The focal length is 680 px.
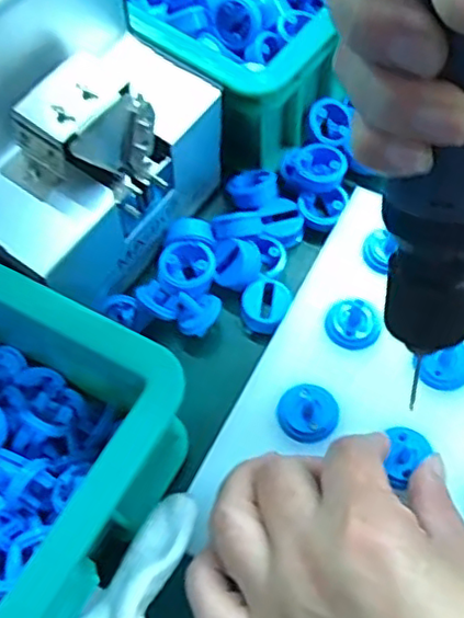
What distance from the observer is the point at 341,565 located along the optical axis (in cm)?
20.7

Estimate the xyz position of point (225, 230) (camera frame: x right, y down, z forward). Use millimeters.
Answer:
(-3, -40, 350)

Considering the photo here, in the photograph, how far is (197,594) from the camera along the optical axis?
24.0 centimetres

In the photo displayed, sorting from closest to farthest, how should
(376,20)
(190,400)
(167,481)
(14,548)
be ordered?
(376,20), (14,548), (167,481), (190,400)

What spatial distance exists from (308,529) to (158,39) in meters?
0.236

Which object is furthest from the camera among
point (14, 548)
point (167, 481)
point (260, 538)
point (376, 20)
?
point (167, 481)

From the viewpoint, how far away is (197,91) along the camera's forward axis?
0.321 m

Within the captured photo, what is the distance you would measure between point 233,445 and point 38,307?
101 millimetres

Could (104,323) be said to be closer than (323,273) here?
Yes

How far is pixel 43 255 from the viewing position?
279mm

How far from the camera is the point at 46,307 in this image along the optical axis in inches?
10.50

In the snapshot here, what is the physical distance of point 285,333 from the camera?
323mm

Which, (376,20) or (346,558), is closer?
(376,20)

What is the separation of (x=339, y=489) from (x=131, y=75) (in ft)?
0.716

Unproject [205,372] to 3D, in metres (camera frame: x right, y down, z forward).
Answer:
(-0.013, 0.031, 0.340)

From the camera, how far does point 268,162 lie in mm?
377

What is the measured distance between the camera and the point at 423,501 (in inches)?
10.06

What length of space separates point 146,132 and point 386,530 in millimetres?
190

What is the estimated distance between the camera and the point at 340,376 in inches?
12.10

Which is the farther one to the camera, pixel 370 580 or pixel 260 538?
pixel 260 538

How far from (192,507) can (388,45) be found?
0.593 ft

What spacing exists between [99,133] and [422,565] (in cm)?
20.1

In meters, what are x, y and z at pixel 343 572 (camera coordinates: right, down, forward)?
(0.034, 0.080, 0.206)
